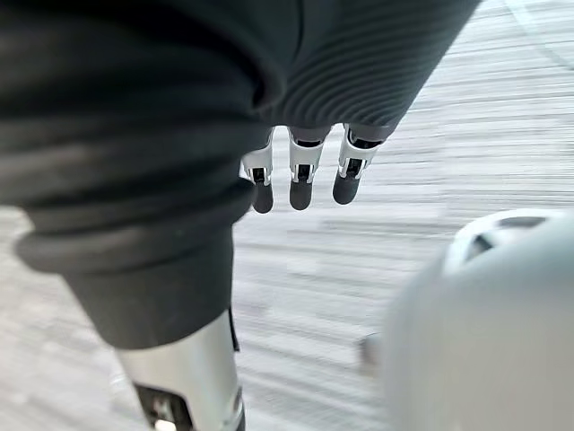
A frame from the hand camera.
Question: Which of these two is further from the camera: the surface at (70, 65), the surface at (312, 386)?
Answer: The surface at (312, 386), it's more distant.

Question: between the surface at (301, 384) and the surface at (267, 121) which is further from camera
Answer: It would be the surface at (301, 384).

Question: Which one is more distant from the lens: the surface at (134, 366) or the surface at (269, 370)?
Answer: The surface at (269, 370), I'd say.

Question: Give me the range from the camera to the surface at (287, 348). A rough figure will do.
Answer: The depth is 55 cm.

